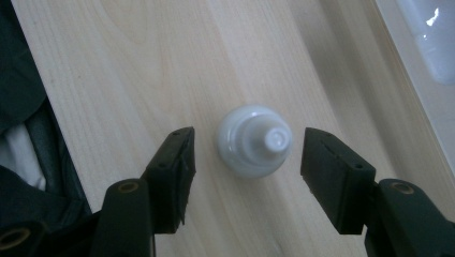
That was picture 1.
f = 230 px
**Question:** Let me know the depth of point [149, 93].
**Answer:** roughly 140 mm

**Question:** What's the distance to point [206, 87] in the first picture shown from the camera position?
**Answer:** roughly 143 mm

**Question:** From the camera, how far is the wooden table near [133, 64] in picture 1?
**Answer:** roughly 141 mm

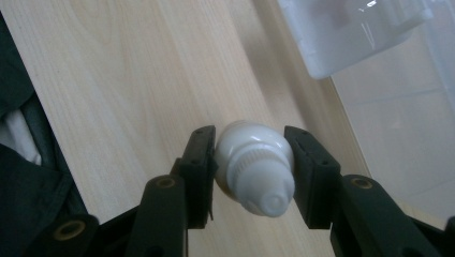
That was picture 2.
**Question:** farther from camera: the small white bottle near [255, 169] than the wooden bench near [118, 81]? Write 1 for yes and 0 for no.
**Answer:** 0

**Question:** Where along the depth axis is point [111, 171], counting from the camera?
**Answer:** roughly 177 mm

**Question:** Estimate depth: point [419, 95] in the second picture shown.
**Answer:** roughly 187 mm

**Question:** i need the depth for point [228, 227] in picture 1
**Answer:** roughly 139 mm

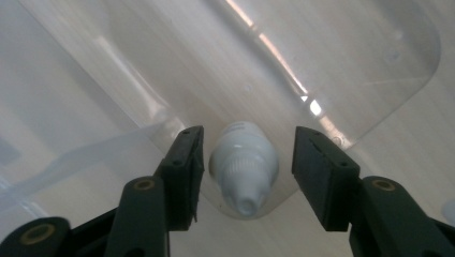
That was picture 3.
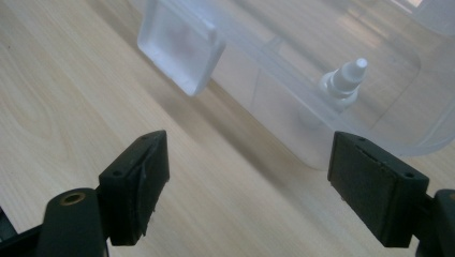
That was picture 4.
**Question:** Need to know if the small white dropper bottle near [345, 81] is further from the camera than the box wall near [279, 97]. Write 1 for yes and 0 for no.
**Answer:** 0

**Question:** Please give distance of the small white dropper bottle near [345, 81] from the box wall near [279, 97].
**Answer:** roughly 82 mm

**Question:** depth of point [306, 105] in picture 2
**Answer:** roughly 185 mm

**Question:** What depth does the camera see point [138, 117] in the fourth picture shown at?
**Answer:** roughly 223 mm

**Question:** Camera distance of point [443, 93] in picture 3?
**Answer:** roughly 147 mm

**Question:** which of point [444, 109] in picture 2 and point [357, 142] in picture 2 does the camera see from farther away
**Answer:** point [357, 142] in picture 2

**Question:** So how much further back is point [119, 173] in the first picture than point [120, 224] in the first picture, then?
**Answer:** roughly 83 mm

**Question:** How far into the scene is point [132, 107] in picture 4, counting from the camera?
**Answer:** roughly 226 mm

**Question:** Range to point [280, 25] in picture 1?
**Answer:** roughly 148 mm

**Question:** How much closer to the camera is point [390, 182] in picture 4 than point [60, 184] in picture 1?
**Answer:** 155 mm

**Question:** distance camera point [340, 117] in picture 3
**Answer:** roughly 150 mm

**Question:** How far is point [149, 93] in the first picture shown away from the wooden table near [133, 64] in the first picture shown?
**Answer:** roughly 20 mm

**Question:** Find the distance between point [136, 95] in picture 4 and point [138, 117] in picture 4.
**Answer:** roughly 23 mm

